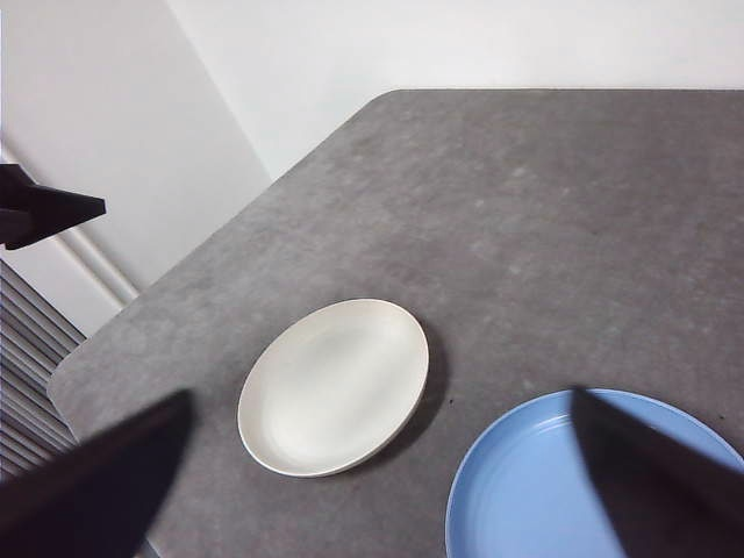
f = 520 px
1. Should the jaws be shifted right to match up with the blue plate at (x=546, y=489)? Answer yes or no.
Yes
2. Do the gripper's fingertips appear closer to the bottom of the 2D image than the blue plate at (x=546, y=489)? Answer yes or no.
No
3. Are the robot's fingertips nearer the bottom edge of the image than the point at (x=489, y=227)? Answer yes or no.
Yes
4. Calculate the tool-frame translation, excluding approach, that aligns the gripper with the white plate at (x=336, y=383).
Left: 4.6 cm, down: 22.0 cm
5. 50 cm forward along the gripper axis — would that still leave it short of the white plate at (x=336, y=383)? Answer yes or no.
No
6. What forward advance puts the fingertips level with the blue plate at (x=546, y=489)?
Roughly 19.3 cm
